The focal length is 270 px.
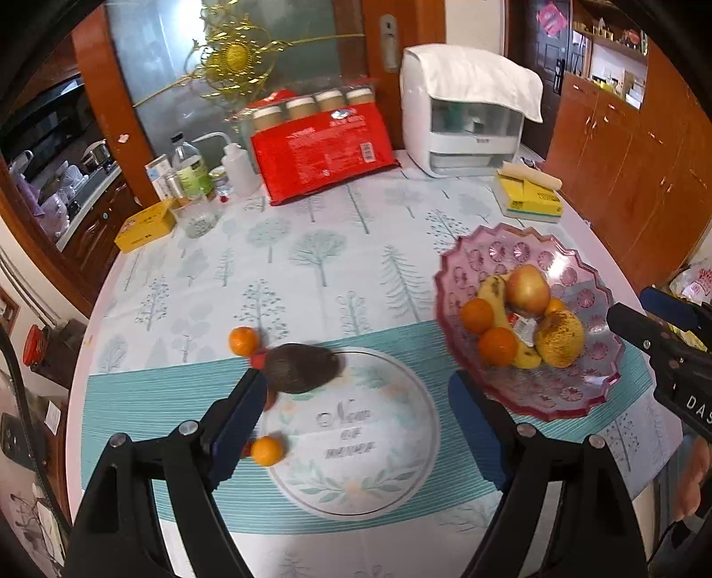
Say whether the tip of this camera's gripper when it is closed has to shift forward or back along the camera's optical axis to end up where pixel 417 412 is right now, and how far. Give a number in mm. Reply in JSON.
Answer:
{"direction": "forward", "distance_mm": 152}

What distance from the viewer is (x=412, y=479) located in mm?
240

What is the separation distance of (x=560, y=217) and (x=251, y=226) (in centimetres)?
63.6

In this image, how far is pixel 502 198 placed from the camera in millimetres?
456

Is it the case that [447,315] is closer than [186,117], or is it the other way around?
[447,315]

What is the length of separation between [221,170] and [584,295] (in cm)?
76.8

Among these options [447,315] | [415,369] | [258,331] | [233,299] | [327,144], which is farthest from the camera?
[327,144]

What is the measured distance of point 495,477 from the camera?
2.42 inches

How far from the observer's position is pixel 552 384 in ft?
0.82

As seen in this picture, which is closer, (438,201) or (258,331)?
(258,331)

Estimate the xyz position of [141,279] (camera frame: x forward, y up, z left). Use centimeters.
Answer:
(45.5, 4.6, 45.7)

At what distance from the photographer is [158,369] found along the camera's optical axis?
0.34 meters

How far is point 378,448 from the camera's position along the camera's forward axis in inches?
10.41

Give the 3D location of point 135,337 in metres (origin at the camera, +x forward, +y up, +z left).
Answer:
(0.372, -0.064, 0.394)

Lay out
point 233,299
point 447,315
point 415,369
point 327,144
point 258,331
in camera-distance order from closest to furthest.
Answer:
point 447,315
point 415,369
point 258,331
point 233,299
point 327,144

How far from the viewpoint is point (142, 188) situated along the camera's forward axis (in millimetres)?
578

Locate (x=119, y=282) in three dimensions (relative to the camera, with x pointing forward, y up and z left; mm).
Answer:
(464, 45, 550)

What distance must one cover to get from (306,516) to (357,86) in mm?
729

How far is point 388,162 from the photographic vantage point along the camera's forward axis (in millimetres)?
546

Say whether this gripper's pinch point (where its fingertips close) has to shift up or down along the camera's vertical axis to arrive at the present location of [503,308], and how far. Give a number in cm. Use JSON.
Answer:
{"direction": "up", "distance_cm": 2.6}

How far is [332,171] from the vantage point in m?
0.51

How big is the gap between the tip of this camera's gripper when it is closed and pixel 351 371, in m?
0.20

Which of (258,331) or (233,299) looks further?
(233,299)

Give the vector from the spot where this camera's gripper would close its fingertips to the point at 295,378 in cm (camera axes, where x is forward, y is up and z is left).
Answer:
(14.3, -4.5, 6.1)

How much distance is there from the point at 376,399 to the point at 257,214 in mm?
430

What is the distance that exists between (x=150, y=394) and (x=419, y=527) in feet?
1.32

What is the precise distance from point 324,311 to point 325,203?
25.2 cm
